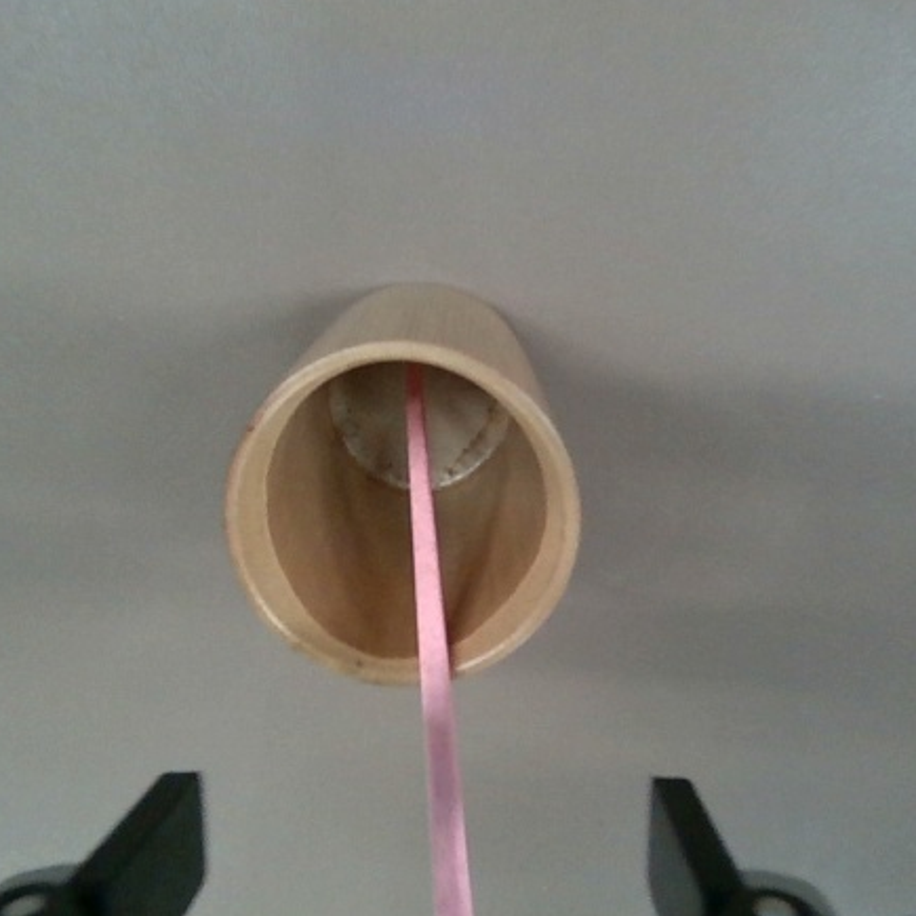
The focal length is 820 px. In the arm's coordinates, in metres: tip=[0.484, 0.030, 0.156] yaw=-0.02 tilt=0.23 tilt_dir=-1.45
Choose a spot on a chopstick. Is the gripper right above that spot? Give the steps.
Chopstick: pixel (441, 710)
Spot straight below the gripper: (434, 764)
Error right in the image ≈ 0.001 m
Error up in the image ≈ 0.005 m
Image right, in the arm's axes = (cos(yaw), sin(yaw)) = (cos(-0.02), sin(-0.02)) = (1.000, -0.020)
Image up, in the arm's axes = (-sin(yaw), cos(yaw)) = (0.020, 1.000)
Move = error right · image right + error up · image up = 0.001 · (1.000, -0.020) + 0.005 · (0.020, 1.000) = (0.001, 0.005) m
Target = tip + move = (0.484, 0.030) + (0.001, 0.005) = (0.485, 0.035) m
Distance to move = √(0.001² + 0.005²) = 0.005 m
Lined up (within 0.02 m)? 0.005 < 0.02, so yes
